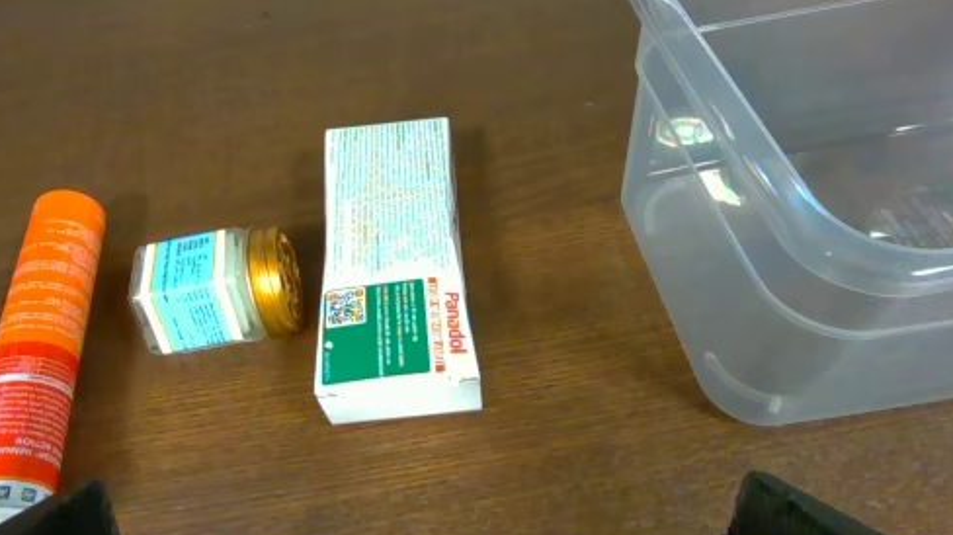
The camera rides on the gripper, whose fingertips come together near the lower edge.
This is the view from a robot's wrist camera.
Q1. is it lined up with the white-and-green carton at <395, 360> within 50 mm or not
Reply YES or NO.
A1. YES.

Q2. What's the approach distance from the fingertips to the white-and-green carton at <395, 360>? Roughly is fine. Reply in plain English.
A2. Something like 97 mm.

Q3. Compared with the jaws, is the small jar at <217, 282> on the left or the right? Reply in plain English.
A3. Left for the small jar at <217, 282>.

Q4. Is the container at <838, 178> positioned less than 500 mm from the arm's fingertips? Reply YES or NO.
A4. YES.

Q5. For alignment with the orange tube at <18, 432>, is a rightward move of the end effector required? Reply YES or NO.
A5. NO.

Q6. How far does the small jar at <217, 282> lie from the point of view of this shot? Roughly is fine. Reply in plain English.
A6. Roughly 212 mm.

Q7. What is the projected distance from the fingertips to the orange tube at <18, 432> along the approach direction? Roughly is fine. Reply in plain English.
A7. Roughly 85 mm ahead of the tips.

